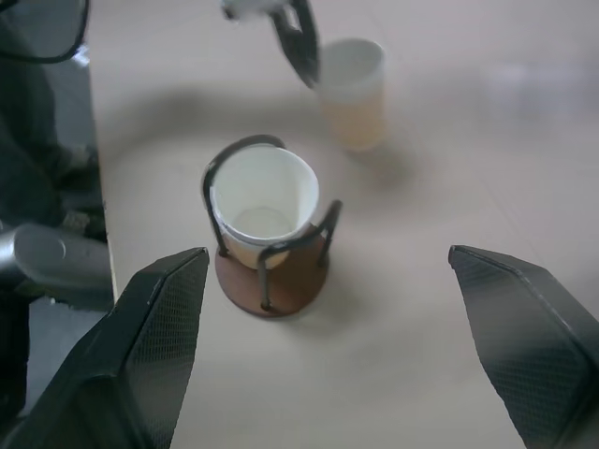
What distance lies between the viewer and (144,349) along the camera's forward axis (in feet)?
0.208

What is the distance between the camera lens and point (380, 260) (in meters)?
0.343

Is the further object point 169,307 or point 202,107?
point 202,107

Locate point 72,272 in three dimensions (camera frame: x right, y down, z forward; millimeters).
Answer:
(-282, 61, 465)

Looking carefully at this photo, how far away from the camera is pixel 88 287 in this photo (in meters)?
0.487

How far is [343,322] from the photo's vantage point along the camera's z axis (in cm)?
31.7

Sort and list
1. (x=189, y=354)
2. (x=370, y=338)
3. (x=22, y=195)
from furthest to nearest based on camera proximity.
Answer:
1. (x=22, y=195)
2. (x=370, y=338)
3. (x=189, y=354)

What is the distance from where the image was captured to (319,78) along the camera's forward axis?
0.341 metres

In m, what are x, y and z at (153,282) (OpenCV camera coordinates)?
(-0.028, 0.012, 0.073)

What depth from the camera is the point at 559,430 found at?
0.208 ft

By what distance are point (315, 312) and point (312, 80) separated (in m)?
0.209

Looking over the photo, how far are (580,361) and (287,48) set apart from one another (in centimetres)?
31.5

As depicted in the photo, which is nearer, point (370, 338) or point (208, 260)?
point (208, 260)

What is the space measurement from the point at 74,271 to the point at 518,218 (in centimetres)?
52.2

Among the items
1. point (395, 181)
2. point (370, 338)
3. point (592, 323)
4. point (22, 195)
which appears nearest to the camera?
point (592, 323)

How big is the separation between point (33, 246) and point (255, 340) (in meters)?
0.317

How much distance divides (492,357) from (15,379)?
0.490 metres

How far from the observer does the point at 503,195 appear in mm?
386

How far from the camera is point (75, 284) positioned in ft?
1.538

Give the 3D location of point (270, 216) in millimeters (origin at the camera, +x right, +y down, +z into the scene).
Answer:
(-21, -7, 337)

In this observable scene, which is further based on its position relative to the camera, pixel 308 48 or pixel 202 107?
pixel 202 107

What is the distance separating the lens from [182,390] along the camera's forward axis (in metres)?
0.081

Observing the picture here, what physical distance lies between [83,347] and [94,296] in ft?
1.678
